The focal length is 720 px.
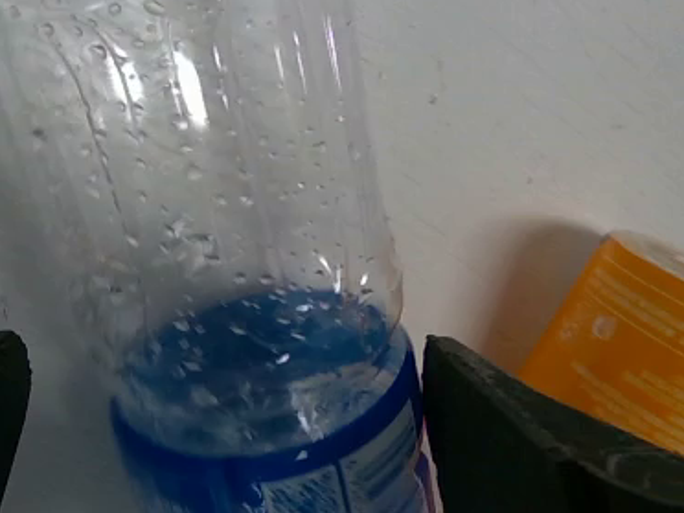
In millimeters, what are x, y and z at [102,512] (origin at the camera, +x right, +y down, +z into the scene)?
(-60, 64, 173)

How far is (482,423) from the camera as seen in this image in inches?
4.42

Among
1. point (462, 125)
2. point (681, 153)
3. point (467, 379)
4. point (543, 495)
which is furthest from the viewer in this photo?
point (681, 153)

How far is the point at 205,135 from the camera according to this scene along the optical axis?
164 mm

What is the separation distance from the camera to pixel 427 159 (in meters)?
0.198

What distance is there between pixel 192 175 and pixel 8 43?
0.048 metres

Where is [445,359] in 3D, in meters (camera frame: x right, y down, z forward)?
(0.018, 0.019, 0.133)

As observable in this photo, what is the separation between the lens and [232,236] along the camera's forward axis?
174 millimetres

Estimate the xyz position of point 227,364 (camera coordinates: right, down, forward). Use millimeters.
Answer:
(-22, 21, 135)

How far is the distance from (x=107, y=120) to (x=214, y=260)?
0.042 metres

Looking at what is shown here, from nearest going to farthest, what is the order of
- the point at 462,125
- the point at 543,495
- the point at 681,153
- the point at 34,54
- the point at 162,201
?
the point at 543,495, the point at 34,54, the point at 162,201, the point at 462,125, the point at 681,153

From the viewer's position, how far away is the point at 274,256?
181 mm

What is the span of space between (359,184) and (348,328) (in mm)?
58

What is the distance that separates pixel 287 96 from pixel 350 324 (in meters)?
0.062

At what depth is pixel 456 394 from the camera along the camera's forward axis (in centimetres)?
12.6

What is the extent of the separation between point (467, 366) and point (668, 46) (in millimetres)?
157

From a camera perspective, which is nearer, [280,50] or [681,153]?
[280,50]

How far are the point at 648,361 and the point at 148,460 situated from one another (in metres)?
0.119

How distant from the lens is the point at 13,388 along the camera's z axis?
134mm

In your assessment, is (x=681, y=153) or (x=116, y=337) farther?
(x=681, y=153)

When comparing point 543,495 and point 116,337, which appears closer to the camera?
point 543,495

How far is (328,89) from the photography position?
178mm

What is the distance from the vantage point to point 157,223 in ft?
0.535
